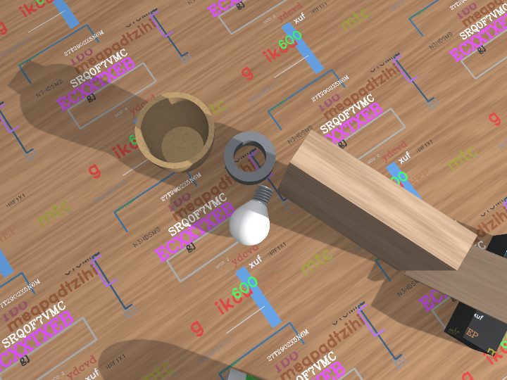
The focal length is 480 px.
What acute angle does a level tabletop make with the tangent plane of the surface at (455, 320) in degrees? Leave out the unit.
90
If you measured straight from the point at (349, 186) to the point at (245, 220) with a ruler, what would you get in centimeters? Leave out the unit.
12.2
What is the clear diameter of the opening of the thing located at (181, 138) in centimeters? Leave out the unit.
6.0
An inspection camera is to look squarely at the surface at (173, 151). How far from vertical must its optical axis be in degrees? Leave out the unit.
0
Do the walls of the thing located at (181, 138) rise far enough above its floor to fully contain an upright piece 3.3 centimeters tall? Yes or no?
yes
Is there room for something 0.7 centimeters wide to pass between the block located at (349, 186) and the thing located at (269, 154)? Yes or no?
yes
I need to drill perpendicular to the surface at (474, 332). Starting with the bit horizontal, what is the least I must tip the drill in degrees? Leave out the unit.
90
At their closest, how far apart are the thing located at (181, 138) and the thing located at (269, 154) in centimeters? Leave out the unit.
1.3
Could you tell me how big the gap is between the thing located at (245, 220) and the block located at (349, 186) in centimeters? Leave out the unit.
0.5
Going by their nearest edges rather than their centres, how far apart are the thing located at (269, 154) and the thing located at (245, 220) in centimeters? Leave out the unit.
0.4
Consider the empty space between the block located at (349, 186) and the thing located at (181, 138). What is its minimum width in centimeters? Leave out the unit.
7.0
